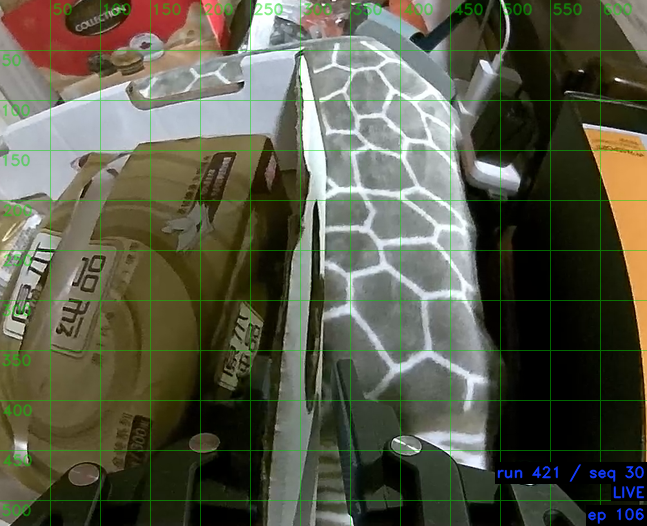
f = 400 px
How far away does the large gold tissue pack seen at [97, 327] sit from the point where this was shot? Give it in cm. approx. 9.5 cm
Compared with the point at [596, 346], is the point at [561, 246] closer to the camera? no
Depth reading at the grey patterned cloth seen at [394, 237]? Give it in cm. approx. 16.6 cm
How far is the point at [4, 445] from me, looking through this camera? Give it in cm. approx. 8.2 cm
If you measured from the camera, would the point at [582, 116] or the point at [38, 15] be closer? the point at [582, 116]
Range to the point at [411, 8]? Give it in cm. approx. 52.0 cm
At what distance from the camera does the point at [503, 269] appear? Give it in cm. approx. 23.1 cm
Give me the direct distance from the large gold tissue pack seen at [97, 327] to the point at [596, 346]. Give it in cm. approx. 15.5 cm
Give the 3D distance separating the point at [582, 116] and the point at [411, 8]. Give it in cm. approx. 51.5 cm
